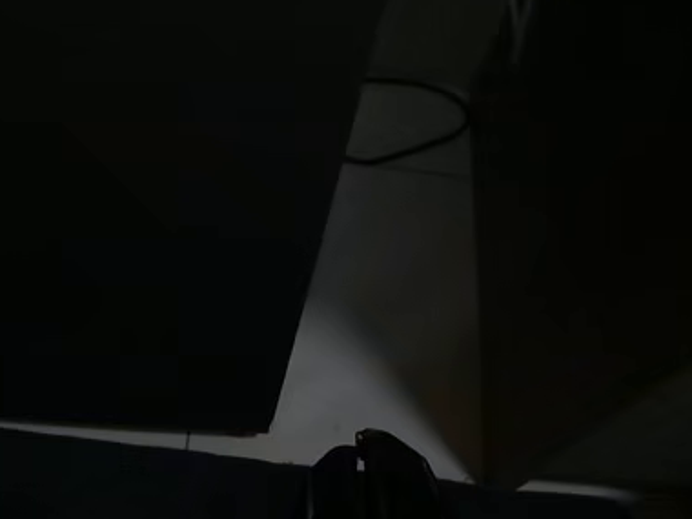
Estimate the distance from the camera to the point at (407, 459). In millimetres, please. Answer in JSON. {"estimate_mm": 93}
What's the range from the camera to the point at (274, 86)? In millimetres, please. Answer in JSON. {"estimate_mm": 324}
Give me the range from the camera to the point at (263, 113). In millimetres, please. Answer in JSON. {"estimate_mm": 336}
Depth-wise, which is further back, the point at (436, 82) or the point at (299, 77)? Answer in JSON. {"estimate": "point at (436, 82)"}
Depth of the point at (292, 314) from the viewer? In millimetres, please. Answer in JSON. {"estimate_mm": 464}
Say the depth of the point at (323, 343). In millimetres, please. Answer in JSON. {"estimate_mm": 688}
Distance, the point at (323, 343) to the point at (263, 113)? In millimetres, please. Answer in JSON. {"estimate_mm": 381}
